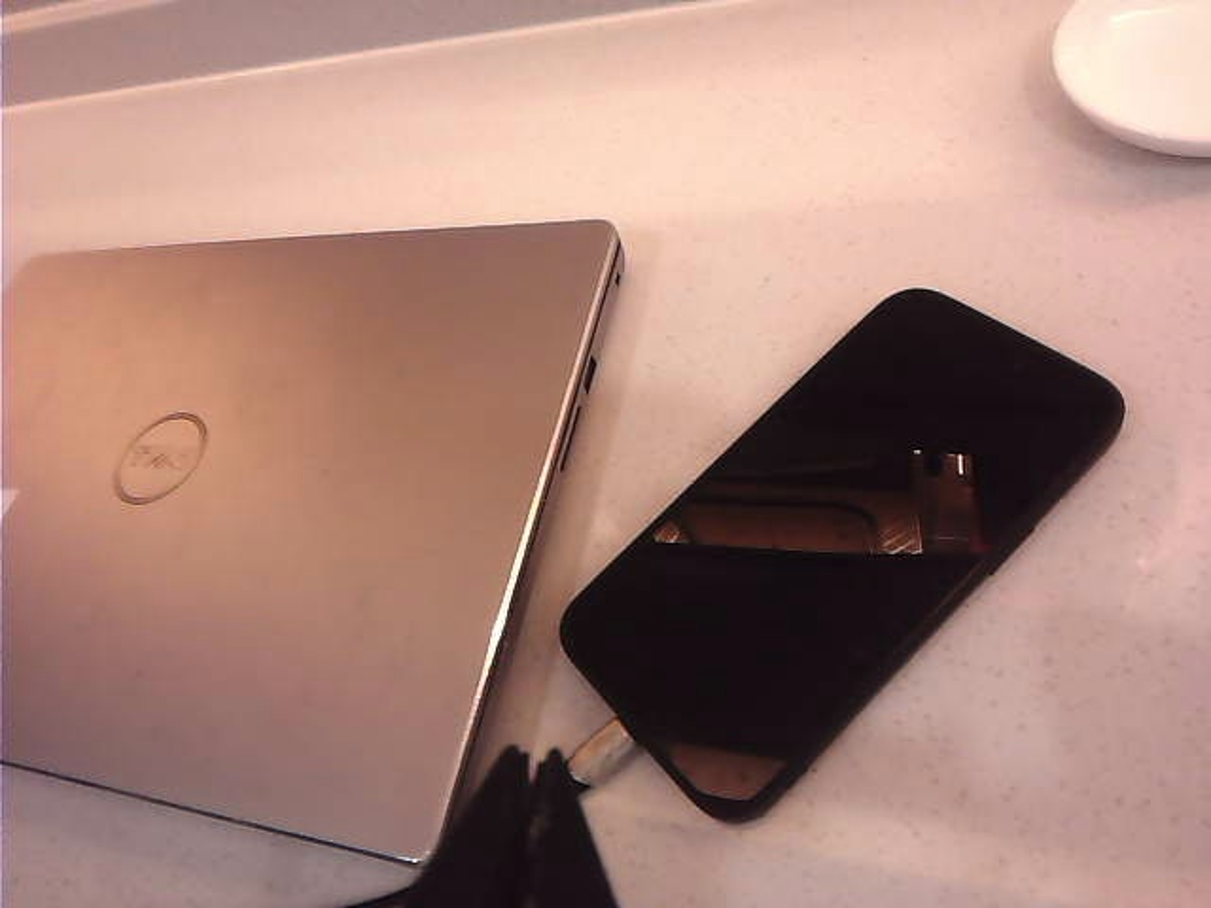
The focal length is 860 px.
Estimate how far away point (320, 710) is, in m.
0.252
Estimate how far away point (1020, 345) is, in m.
0.259
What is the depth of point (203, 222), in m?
0.446
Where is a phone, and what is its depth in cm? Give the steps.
Position in the image: (791, 577)
Endpoints: (636, 738), (1033, 341)
Span in pixels = √((1033 − 636)² + (738 − 341)²) = 561 px
Actual span ≈ 16.4 cm
Depth = focal length × actual span ÷ span in pixels = 860 × 16.4 ÷ 561 = 25.1 cm
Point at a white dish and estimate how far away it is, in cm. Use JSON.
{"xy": [1132, 57], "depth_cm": 30.7}
